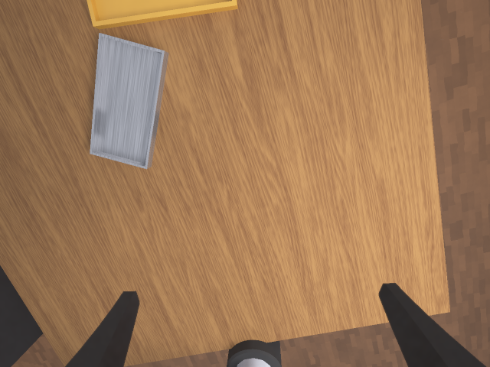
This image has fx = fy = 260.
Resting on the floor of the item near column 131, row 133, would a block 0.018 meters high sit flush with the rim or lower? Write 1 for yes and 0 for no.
0

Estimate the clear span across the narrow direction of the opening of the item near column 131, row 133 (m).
0.070 meters

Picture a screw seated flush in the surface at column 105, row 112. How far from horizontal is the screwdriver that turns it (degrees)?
89 deg

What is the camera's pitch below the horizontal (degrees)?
72 deg

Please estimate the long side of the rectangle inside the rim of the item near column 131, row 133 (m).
0.137 meters

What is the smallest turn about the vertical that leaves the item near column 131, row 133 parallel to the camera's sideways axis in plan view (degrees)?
75 deg

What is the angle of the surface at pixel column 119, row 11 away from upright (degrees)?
90 deg

